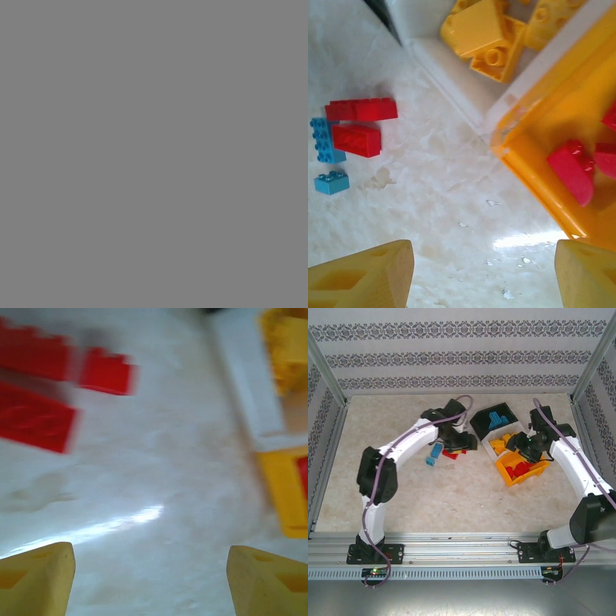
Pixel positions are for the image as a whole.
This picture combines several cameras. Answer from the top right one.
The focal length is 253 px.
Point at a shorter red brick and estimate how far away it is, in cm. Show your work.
Position in the image: (356, 139)
Edges: (356, 124), (356, 154)
Span in pixels = 154 − 124 = 30 px
Actual span ≈ 3.7 cm
Depth = focal length × actual span / span in pixels = 253 × 3.7 / 30 = 31.2 cm
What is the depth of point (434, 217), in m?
0.315
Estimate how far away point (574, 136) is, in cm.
21.7
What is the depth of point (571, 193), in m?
0.198
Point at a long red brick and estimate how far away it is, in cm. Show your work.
Position in the image: (360, 109)
Edges: (360, 98), (362, 121)
Span in pixels = √((362 − 360)² + (121 − 98)²) = 23 px
Actual span ≈ 2.6 cm
Depth = focal length × actual span / span in pixels = 253 × 2.6 / 23 = 28.6 cm
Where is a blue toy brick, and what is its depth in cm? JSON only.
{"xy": [323, 138], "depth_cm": 33.6}
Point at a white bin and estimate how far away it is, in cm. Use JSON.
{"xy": [463, 77], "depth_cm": 22.0}
